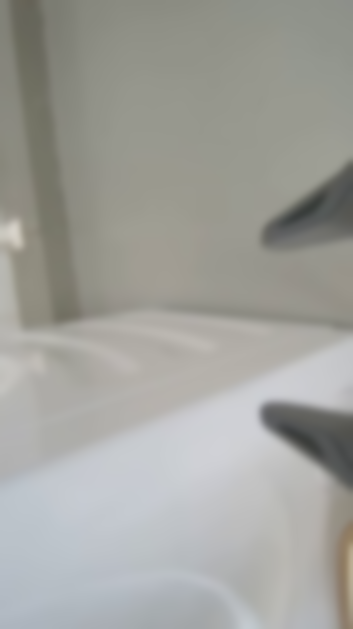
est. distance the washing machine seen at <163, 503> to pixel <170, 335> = 0.239 m
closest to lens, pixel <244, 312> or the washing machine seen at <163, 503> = The washing machine seen at <163, 503>
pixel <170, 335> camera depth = 0.451 m
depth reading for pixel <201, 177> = 0.581 m
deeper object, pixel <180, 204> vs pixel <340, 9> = Pixel <180, 204>
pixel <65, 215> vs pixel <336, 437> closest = Pixel <336, 437>
